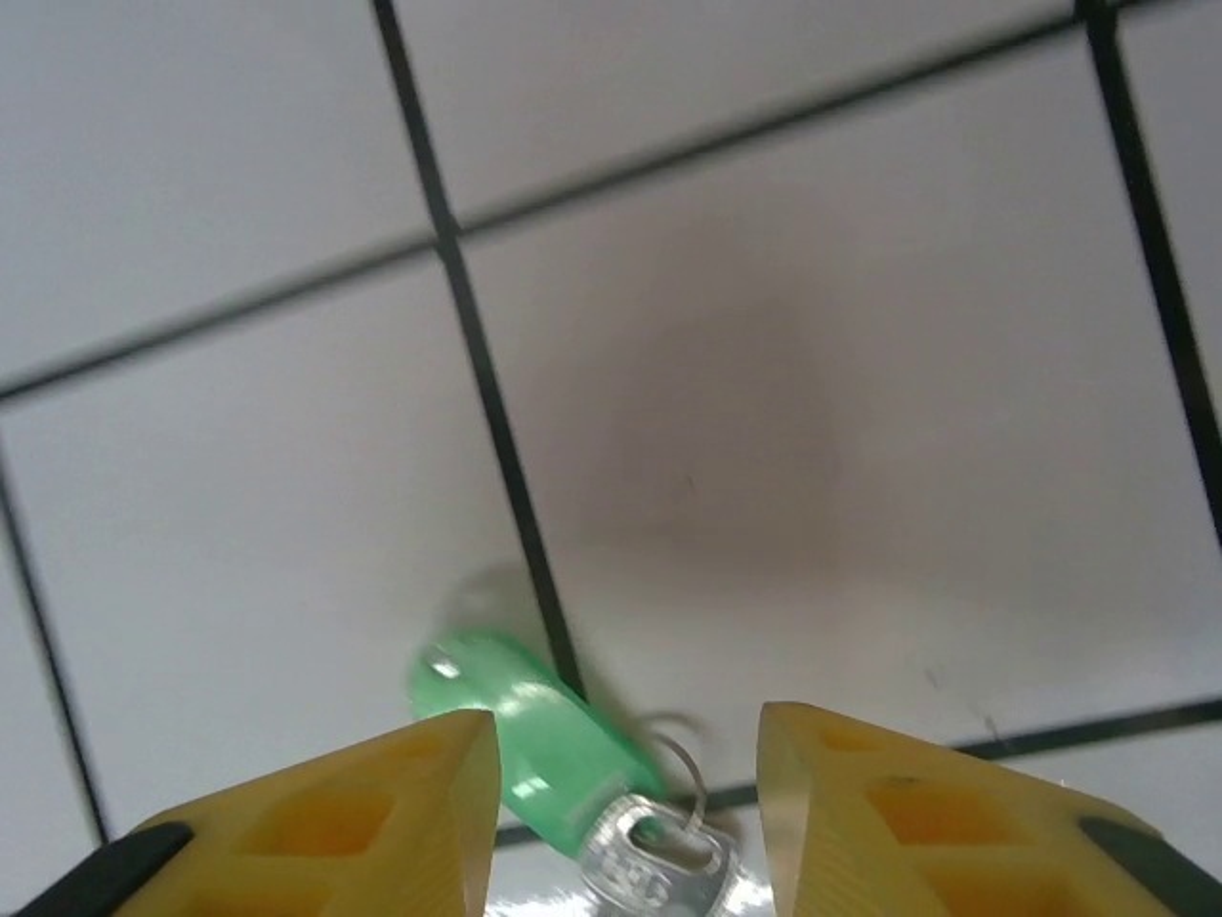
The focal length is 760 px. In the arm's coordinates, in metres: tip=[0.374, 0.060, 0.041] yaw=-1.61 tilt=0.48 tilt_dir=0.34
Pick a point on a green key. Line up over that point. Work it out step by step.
Green key: pixel (566, 763)
Where the gripper would land: (661, 673)
Error right in the picture: about -0.015 m
Error up in the picture: about -0.015 m
Picture right, in the arm's axes = (cos(yaw), sin(yaw)) = (cos(-1.61), sin(-1.61)) = (-0.039, -0.999)
Picture up, in the arm's axes = (-sin(yaw), cos(yaw)) = (0.999, -0.039)
Move = error right * picture right + error up * picture up = -0.015 * (-0.039, -0.999) + (-0.015) * (0.999, -0.039) = (-0.014, 0.016) m
Target = tip + move = (0.374, 0.060) + (-0.014, 0.016) = (0.360, 0.076) m
Distance to move = sqrt((-0.014)^2 + 0.016^2) = 0.021 m
Already lined up (within 0.02 m)? 0.021 >= 0.02, so no
